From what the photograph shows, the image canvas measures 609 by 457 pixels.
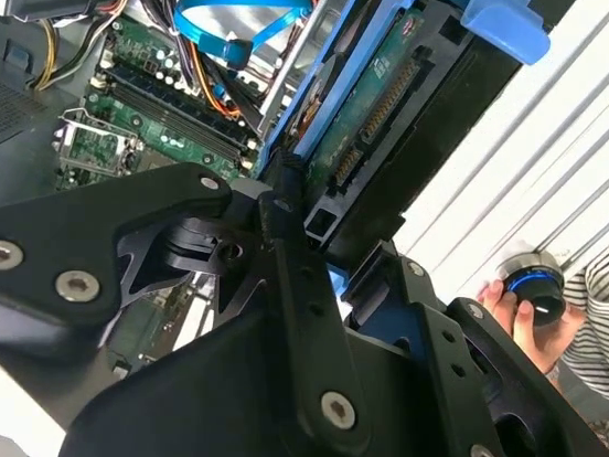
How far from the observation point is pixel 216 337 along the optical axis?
7.5cm

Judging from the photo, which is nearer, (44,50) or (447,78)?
(447,78)

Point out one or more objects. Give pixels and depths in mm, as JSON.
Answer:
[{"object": "round knob", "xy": [531, 282], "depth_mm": 462}]

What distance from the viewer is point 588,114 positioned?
40.2 cm

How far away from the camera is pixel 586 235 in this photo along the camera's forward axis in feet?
1.53

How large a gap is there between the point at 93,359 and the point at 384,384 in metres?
0.05

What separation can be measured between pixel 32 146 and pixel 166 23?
0.526 ft

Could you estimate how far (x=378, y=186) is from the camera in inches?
4.93

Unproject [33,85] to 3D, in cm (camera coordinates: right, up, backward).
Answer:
(-24.5, 12.9, -38.3)

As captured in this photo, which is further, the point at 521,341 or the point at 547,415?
the point at 521,341

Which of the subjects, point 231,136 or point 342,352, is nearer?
point 342,352

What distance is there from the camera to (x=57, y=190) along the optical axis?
0.46 meters

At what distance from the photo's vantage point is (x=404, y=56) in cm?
11.2

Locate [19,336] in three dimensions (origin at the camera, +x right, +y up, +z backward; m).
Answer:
(-0.041, -0.015, -0.061)

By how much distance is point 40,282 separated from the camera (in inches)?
2.49

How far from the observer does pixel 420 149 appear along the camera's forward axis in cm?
11.9

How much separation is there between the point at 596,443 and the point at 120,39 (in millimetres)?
414

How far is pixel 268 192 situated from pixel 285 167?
2.6 centimetres
